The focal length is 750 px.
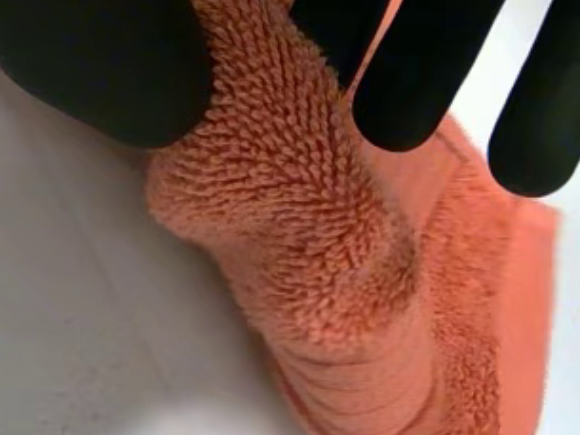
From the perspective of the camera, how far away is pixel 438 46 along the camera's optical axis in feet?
0.416

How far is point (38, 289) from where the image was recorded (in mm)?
155

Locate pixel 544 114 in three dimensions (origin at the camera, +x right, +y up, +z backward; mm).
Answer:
(40, 16, -116)

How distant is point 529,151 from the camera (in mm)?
118

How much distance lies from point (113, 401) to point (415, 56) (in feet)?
0.295

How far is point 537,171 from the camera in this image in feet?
0.389

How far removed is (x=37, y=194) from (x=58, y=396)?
46 mm

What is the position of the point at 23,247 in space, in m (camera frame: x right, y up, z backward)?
(-0.055, -0.006, -0.158)

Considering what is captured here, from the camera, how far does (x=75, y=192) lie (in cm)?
17.4

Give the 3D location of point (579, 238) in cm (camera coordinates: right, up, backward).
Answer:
(13.8, -1.0, -35.7)

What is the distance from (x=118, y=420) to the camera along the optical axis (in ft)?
0.498

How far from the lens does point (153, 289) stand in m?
0.175

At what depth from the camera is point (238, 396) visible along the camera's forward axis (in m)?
0.175

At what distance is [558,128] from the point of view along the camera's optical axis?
116mm
